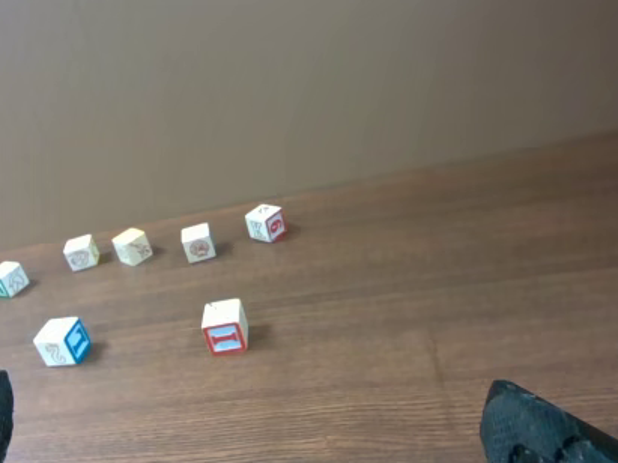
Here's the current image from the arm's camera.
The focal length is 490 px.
> How far apart, point to point, are the spot at x=170, y=148 and the spot at x=181, y=381 in inches? Answer in JSON.
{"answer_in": 12.7}
> how far between the spot at x=600, y=214 and the spot at x=438, y=233
Give it in inches. Answer in JSON.
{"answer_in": 5.4}
> Say how far the spot at x=170, y=130 is from the spot at x=515, y=372. Give it in inches. Answer in JSON.
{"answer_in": 17.5}
> What's the distance to the spot at x=600, y=214 from the camera position in inches? Answer in JSON.
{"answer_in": 18.4}
> What is the distance between the camera and the spot at x=45, y=236 in inches? Answer in JSON.
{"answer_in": 25.1}
> the depth at the spot at x=181, y=381 in inches? Answer in JSON.
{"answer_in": 14.3}
> Looking at this photo, would you say the spot at x=515, y=372 is nearer to the camera than the spot at x=170, y=148? Answer in JSON.
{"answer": true}
> Quick one: depth of the spot at x=170, y=130 in inches? Answer in JSON.
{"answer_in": 22.8}
